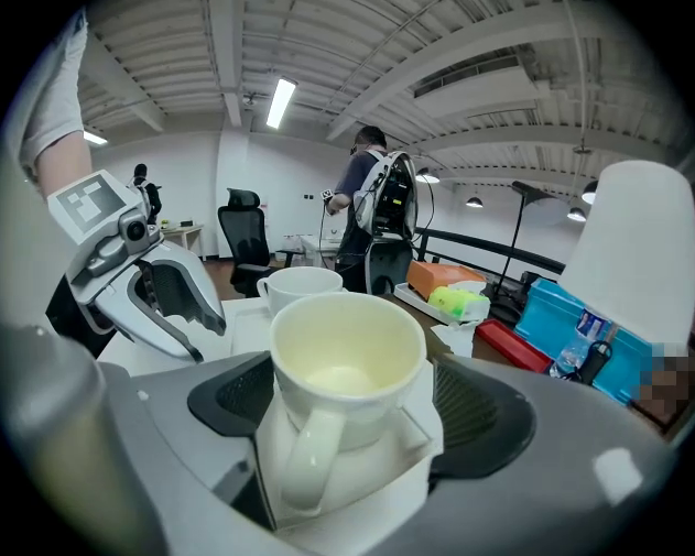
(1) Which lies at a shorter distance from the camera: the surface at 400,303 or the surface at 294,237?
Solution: The surface at 400,303 sits closer.
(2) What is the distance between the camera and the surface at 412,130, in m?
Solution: Close to 2.65 m.
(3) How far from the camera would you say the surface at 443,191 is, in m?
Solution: Roughly 4.50 m.
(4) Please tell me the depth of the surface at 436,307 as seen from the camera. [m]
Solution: 0.40 m from the camera.
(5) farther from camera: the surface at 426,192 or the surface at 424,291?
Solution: The surface at 426,192 lies farther out.
